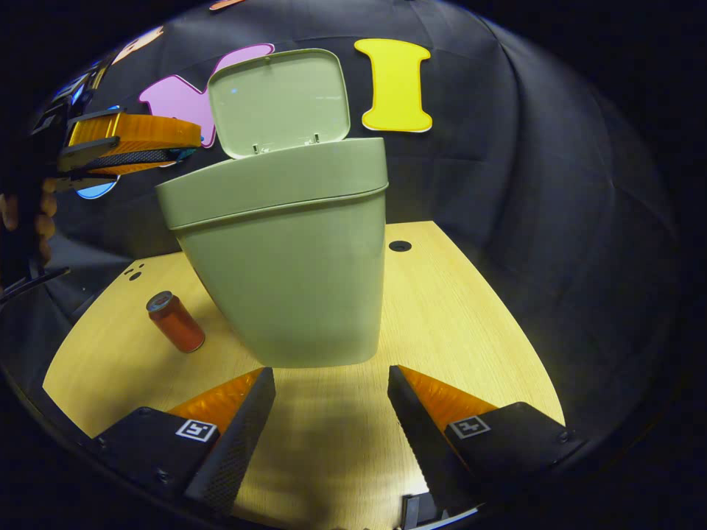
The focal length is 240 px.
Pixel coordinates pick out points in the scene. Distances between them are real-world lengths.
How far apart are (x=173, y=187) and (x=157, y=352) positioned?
39.1 centimetres

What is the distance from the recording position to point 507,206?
1.745ft

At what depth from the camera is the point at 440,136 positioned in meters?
0.447

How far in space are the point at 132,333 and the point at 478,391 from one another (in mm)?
677

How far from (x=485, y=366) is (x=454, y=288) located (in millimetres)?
181

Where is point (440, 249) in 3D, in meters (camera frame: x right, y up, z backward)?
(0.202, 0.040, -0.522)

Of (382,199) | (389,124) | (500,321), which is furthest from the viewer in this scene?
(389,124)

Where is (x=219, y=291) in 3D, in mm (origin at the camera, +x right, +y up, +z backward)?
(-129, -29, -201)

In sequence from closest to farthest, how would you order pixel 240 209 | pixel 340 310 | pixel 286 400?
pixel 240 209
pixel 340 310
pixel 286 400

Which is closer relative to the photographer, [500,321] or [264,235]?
[264,235]

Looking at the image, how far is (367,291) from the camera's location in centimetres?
22.0

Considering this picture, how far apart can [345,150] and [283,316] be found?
18.0 centimetres

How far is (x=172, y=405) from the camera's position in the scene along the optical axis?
0.212 meters

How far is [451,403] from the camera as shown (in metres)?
0.090

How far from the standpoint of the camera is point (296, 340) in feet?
0.820

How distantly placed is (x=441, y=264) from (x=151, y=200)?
2.567ft

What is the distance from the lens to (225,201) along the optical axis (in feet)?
0.477

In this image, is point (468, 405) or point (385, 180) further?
point (385, 180)

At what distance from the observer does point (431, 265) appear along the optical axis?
0.474 m

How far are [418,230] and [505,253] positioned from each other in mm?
276

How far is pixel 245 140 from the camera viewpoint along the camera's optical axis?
27.5 centimetres

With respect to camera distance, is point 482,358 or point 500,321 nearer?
point 482,358

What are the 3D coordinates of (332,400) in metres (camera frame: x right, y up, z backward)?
(-0.021, -0.190, -0.247)
